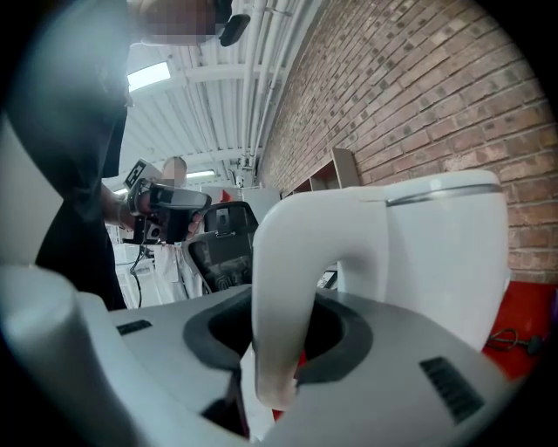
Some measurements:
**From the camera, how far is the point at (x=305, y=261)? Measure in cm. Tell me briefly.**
The point at (x=305, y=261) lies at roughly 6.4cm from the camera.

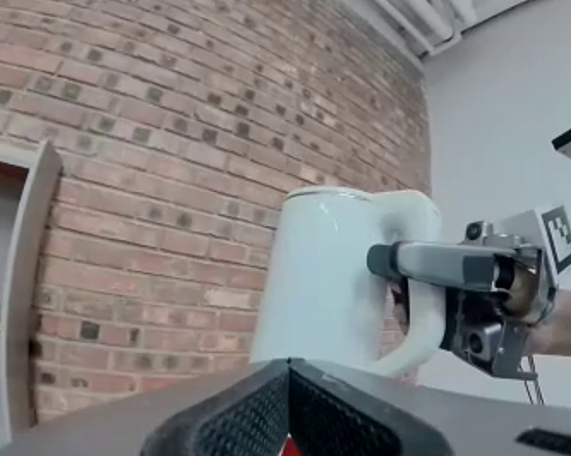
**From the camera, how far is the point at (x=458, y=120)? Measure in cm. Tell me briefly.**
The point at (x=458, y=120) lies at roughly 123.1cm from the camera.

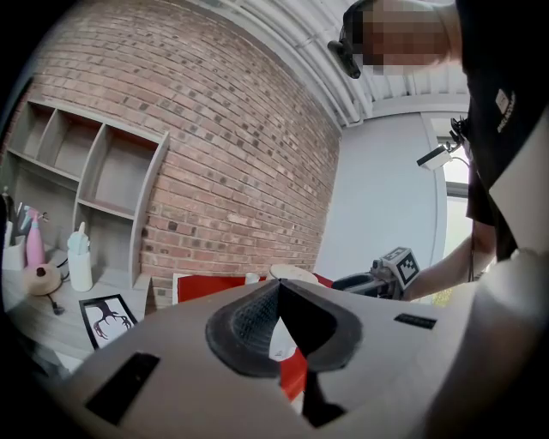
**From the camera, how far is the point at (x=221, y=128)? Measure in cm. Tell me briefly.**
The point at (x=221, y=128) lies at roughly 57.7cm from the camera.

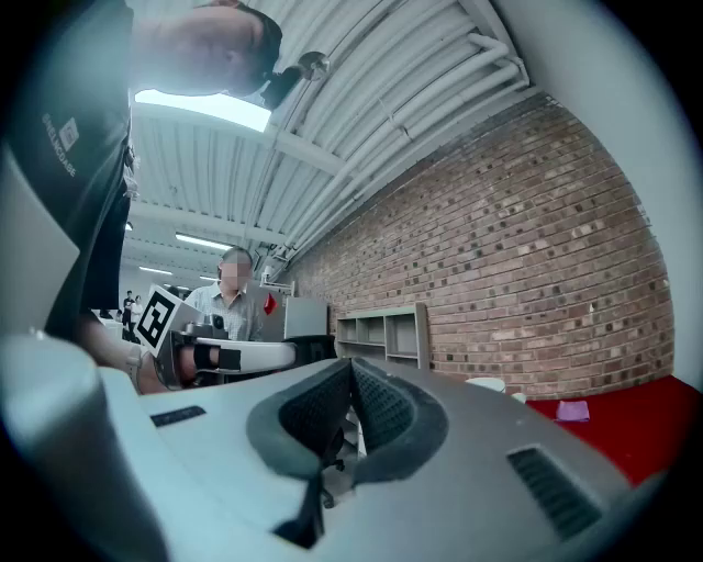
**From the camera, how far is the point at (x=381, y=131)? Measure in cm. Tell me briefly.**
The point at (x=381, y=131) lies at roughly 100.5cm from the camera.

